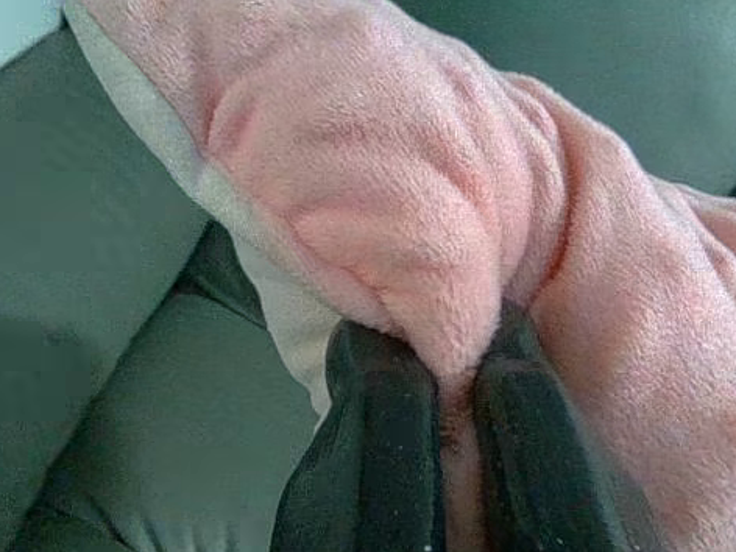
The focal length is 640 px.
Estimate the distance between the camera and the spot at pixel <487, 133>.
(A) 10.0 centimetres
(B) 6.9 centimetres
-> (A)
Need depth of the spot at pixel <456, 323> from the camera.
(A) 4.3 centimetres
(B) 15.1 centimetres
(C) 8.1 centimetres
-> (C)
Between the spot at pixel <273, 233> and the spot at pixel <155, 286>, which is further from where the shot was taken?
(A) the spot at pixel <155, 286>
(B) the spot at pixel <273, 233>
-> (A)
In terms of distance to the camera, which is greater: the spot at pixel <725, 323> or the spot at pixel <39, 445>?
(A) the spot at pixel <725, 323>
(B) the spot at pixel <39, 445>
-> (B)
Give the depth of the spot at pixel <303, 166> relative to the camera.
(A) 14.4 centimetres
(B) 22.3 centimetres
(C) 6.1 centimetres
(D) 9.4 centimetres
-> (D)
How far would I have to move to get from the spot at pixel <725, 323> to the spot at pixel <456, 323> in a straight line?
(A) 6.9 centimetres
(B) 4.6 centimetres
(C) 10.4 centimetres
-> (B)
